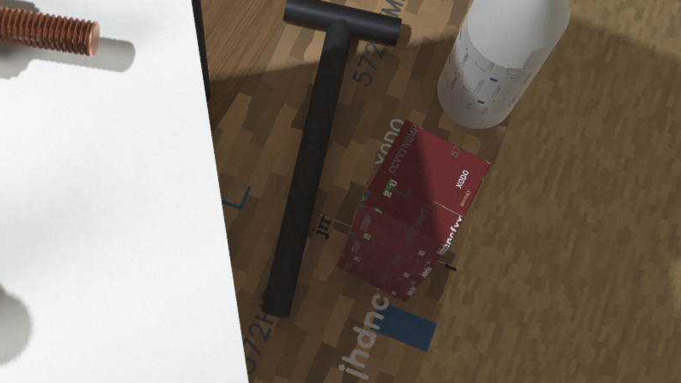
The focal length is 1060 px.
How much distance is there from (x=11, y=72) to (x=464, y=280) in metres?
1.526

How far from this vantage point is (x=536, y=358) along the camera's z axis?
190.9 centimetres

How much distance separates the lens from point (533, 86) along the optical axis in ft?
6.740

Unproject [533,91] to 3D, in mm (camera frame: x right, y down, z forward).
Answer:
(374, -193, 2051)

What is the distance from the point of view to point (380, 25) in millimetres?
997

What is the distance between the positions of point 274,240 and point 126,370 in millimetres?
519

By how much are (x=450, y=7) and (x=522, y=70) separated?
0.193 metres

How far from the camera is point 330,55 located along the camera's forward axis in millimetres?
986

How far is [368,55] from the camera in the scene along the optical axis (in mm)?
1017

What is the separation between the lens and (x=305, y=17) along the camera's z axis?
3.276 ft

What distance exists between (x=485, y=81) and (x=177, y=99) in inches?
18.42

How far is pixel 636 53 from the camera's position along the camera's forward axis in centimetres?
209.1

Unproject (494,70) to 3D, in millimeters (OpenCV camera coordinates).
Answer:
(127, -100, 872)

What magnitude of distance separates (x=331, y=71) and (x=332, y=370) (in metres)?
0.273

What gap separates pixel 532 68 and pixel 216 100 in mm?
300

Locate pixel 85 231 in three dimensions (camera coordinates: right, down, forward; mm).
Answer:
(-110, 17, 457)

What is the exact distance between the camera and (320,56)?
0.996m

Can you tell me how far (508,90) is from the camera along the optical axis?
2.989 ft
